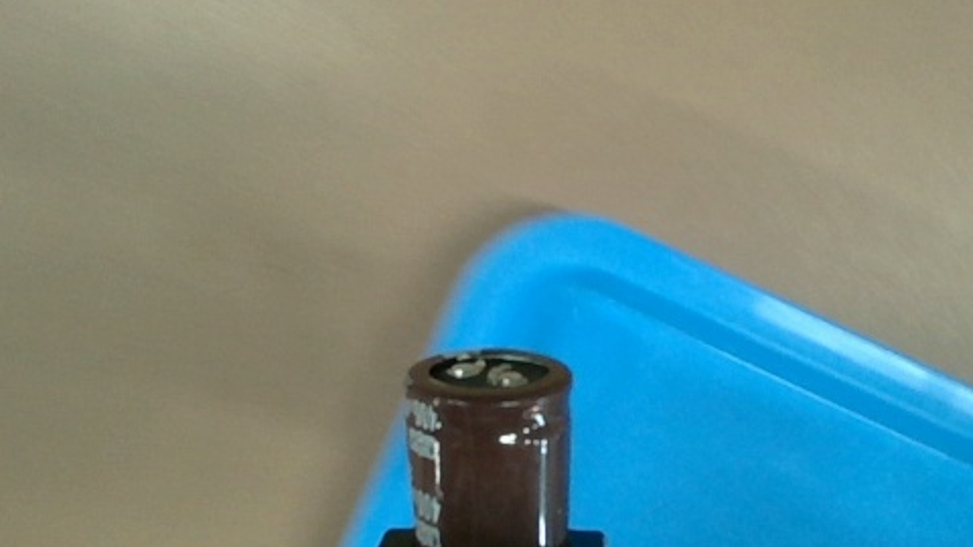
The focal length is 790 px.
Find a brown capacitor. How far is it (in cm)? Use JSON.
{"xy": [487, 424], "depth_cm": 12.6}
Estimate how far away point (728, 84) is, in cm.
24.6
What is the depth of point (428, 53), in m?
0.25
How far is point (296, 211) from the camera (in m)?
0.26
